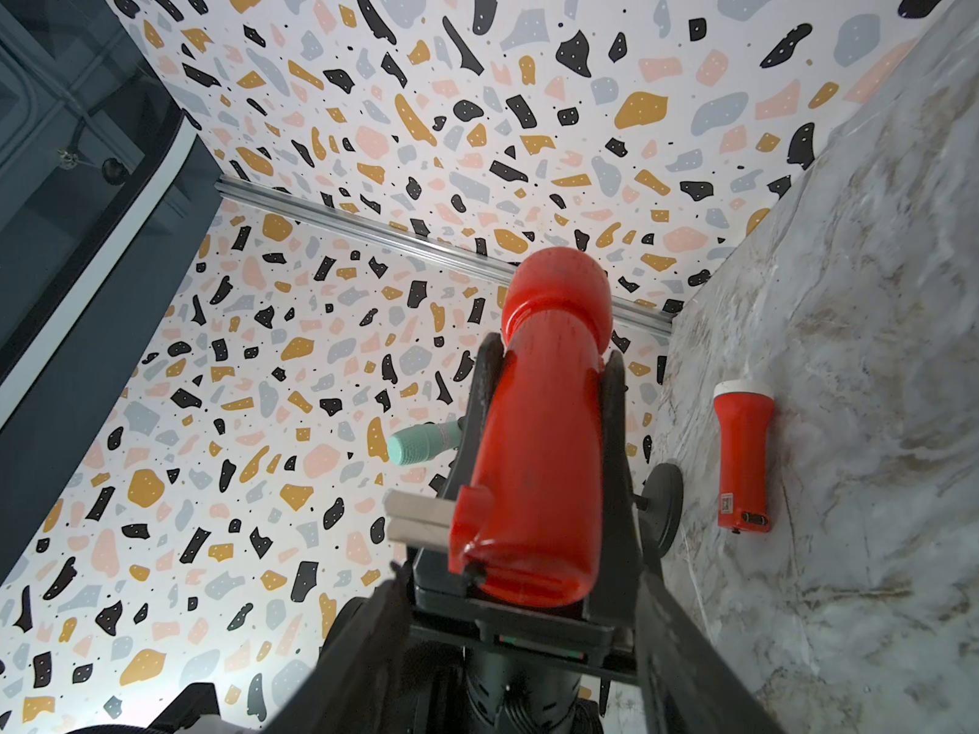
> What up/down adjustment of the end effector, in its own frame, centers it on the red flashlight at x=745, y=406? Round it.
Go 10cm down.
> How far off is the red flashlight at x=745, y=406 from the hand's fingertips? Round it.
It measures 32cm.
